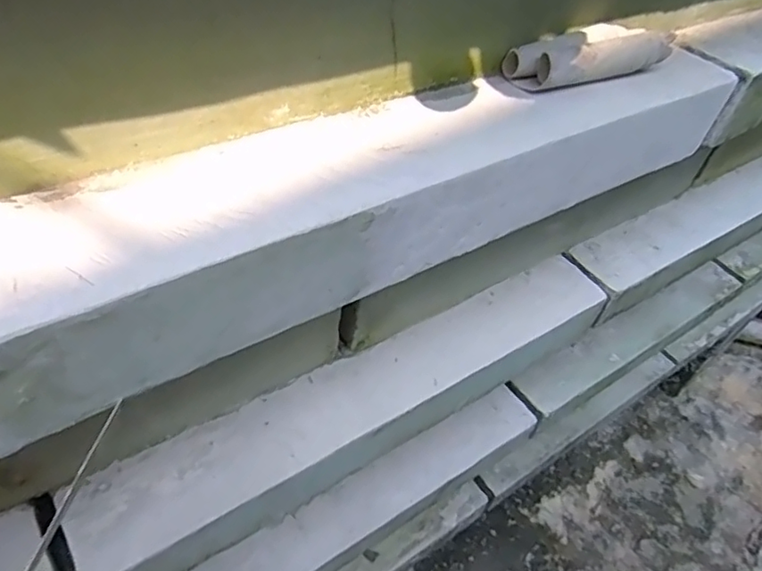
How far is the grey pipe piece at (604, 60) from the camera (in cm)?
42.9
